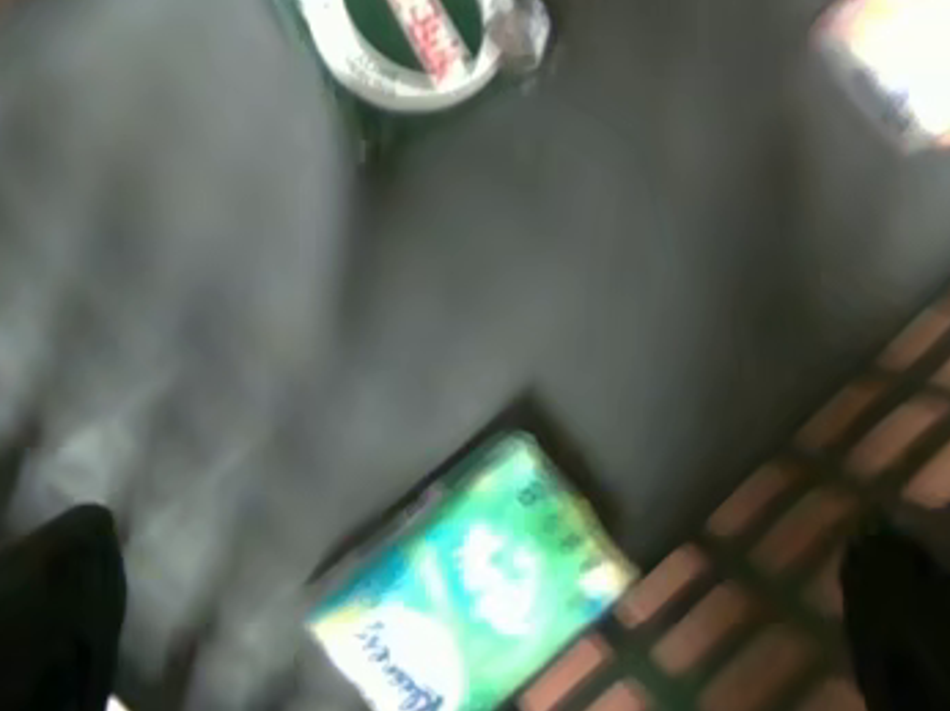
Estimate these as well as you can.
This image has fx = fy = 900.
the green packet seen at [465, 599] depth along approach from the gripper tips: 0.095m
